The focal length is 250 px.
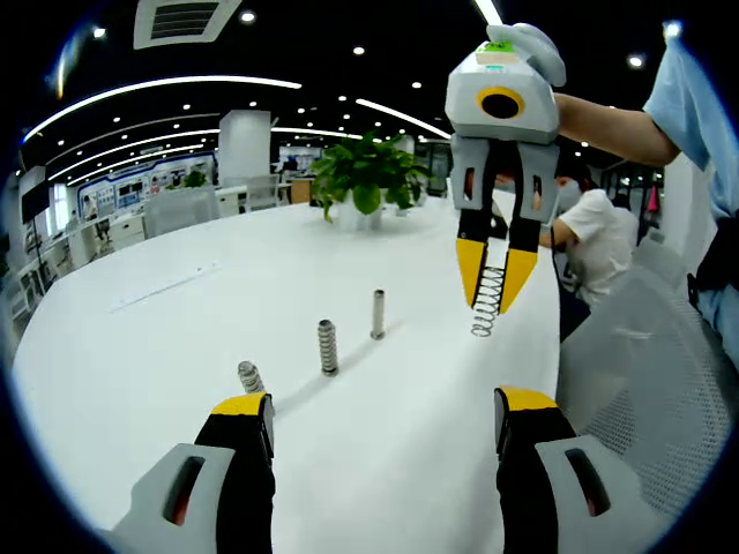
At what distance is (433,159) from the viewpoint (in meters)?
5.451

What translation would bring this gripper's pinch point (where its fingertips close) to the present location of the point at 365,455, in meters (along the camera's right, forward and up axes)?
(-0.014, 0.035, -0.073)

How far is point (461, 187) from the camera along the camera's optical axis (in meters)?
0.164

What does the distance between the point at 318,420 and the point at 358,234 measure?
1.857 feet

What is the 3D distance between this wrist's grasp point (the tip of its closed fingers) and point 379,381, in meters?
0.115

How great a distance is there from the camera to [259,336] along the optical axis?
267mm

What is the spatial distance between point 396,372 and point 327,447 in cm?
10.6

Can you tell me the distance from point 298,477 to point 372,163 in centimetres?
63.8

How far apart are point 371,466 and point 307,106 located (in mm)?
6271

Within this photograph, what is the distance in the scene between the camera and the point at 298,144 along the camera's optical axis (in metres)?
5.344

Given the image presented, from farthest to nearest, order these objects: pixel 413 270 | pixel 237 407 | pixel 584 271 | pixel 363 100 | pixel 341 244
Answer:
1. pixel 363 100
2. pixel 584 271
3. pixel 341 244
4. pixel 413 270
5. pixel 237 407

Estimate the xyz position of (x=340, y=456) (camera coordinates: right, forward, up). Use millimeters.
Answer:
(-30, 148, -132)

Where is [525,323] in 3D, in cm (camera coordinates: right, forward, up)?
(22.0, 31.8, -6.5)

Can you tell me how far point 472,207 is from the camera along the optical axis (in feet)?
0.528

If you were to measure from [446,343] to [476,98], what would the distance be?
0.827 feet

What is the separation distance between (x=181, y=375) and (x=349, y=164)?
0.609 m

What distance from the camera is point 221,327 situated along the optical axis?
0.270m

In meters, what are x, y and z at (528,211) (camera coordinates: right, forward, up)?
(0.101, 0.141, 0.047)

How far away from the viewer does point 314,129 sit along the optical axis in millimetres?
5279

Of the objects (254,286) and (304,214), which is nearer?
(254,286)

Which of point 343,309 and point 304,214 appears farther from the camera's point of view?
point 304,214

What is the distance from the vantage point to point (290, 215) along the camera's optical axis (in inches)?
36.61

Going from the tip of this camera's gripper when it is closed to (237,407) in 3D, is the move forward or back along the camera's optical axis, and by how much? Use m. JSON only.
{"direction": "back", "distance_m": 0.034}

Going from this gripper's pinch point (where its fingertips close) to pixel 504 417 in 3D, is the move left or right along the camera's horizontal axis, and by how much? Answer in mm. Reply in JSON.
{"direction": "right", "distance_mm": 46}

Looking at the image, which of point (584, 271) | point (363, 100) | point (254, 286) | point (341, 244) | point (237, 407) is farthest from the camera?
point (363, 100)

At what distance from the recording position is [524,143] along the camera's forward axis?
0.440ft

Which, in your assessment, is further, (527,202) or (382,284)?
(382,284)
